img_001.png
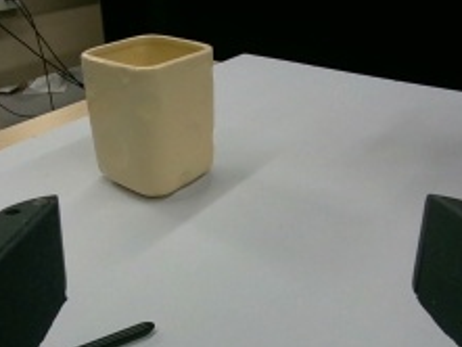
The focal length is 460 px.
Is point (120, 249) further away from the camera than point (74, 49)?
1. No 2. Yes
1

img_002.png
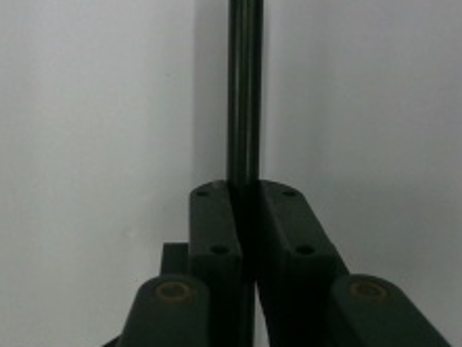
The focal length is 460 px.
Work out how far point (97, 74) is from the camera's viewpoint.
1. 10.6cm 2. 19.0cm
1

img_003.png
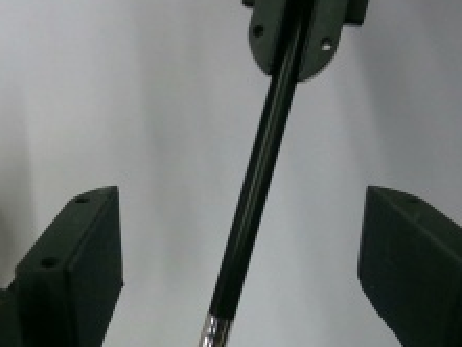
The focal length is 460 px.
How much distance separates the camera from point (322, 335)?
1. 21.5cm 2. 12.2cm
1

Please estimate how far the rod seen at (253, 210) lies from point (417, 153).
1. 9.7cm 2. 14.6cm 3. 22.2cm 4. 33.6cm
2

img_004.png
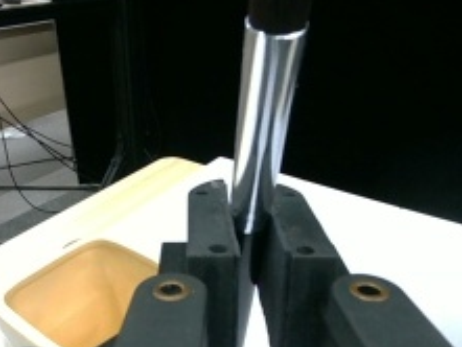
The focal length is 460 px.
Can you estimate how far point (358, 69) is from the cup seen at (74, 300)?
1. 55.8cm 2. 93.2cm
2

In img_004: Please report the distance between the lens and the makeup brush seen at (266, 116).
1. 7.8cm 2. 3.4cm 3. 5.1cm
1

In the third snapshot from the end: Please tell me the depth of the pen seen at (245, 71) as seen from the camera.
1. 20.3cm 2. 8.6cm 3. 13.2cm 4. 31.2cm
2

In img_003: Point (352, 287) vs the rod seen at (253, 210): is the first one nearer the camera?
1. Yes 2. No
2

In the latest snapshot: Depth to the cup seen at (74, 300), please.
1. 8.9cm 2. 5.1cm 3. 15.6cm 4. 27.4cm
4

